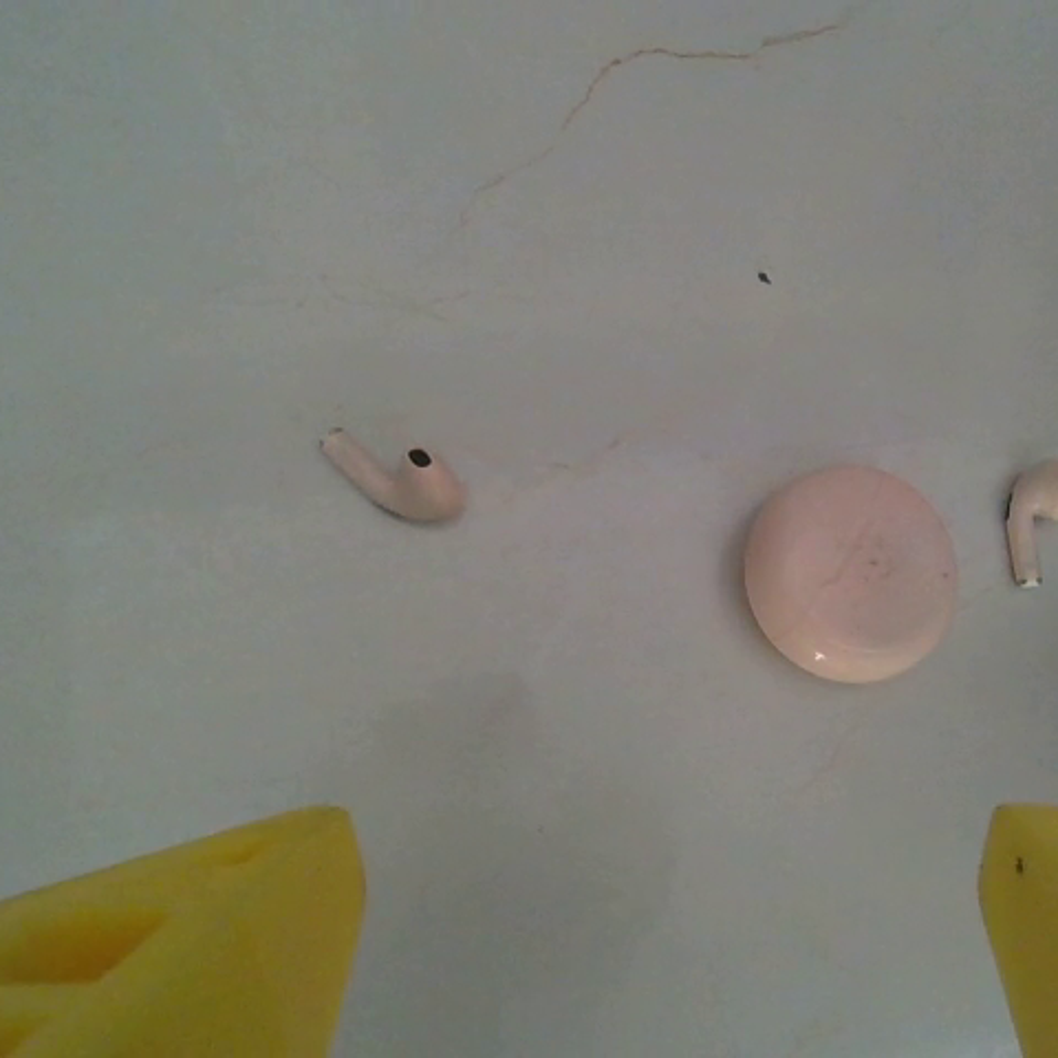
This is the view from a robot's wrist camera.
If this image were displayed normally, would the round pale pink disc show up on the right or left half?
Right
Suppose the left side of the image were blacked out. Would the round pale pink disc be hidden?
No
